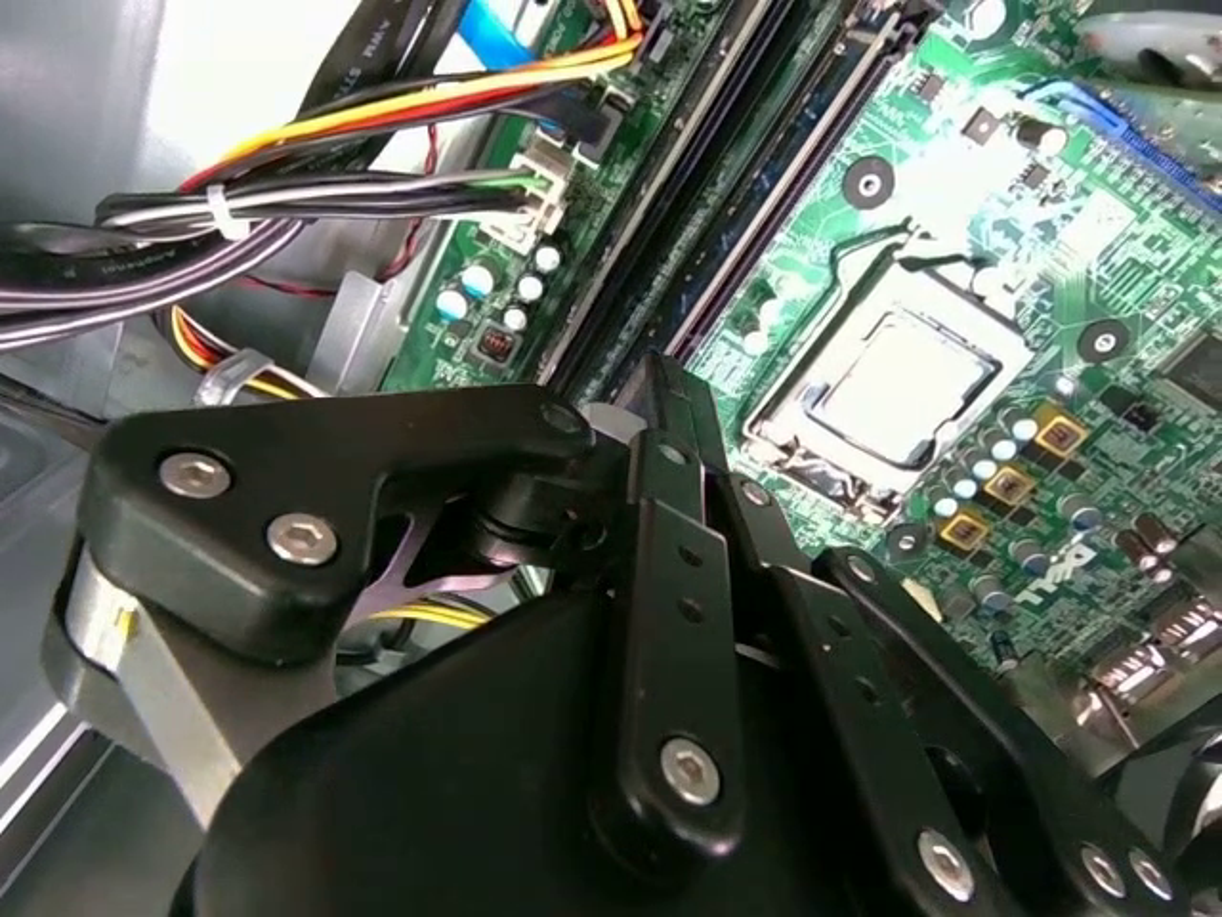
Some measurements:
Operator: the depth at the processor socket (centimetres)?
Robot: 19.2 centimeters
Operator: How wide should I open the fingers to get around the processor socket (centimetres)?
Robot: 5.0 centimeters
